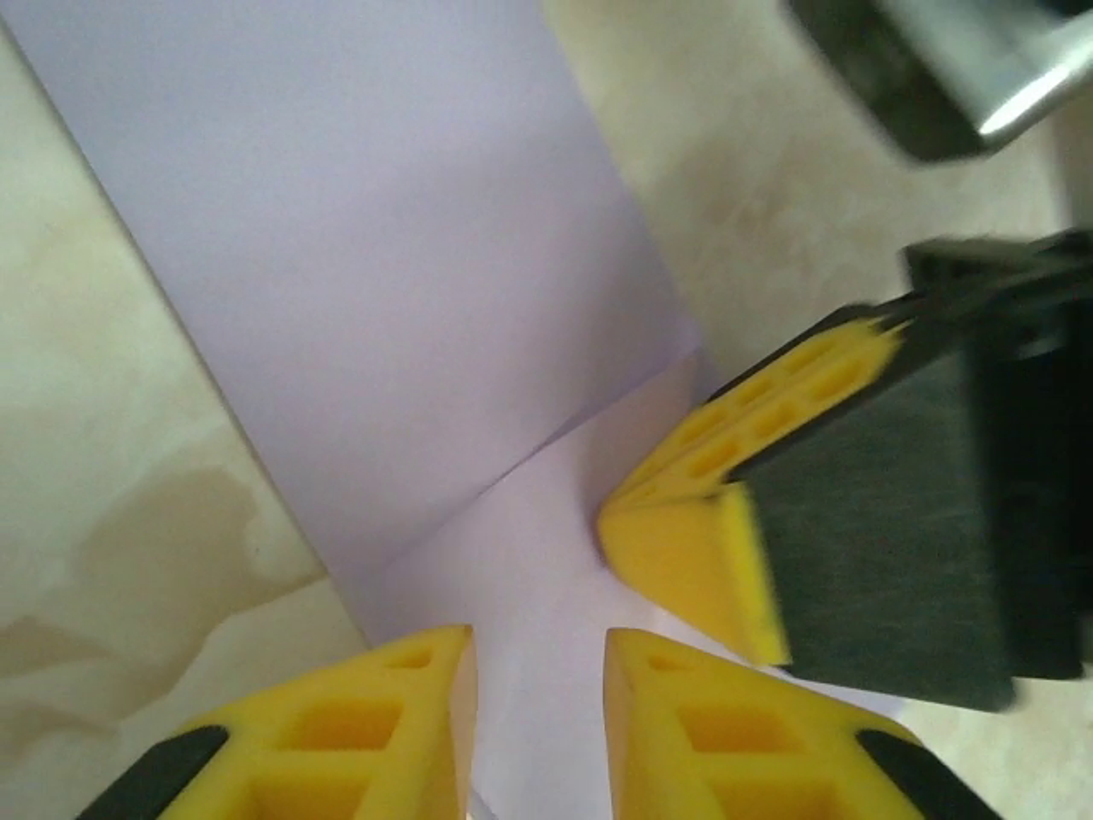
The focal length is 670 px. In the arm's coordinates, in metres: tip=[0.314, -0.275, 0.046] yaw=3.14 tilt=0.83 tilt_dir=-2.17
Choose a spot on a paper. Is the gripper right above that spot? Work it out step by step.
Paper: at (378, 209)
Where the gripper would land: (451, 638)
Gap right in the image ≈ -0.018 m
Gap up in the image ≈ 0.076 m
Image right, in the arm's axes = (cos(yaw), sin(yaw)) = (cos(3.14), sin(3.14)) = (-1.000, 0.002)
Image up, in the arm's axes = (-sin(yaw), cos(yaw)) = (-0.002, -1.000)
Move = gap right × image right + gap up × image up = -0.018 × (-1.000, 0.002) + 0.076 × (-0.002, -1.000) = (0.018, -0.076) m
Goal = tip + move = (0.314, -0.275) + (0.018, -0.076) = (0.332, -0.351) m
Length of the move = √(0.018² + (-0.076)²) = 0.078 m
Lined up (within 0.02 m)? 0.078 ≥ 0.02, so no
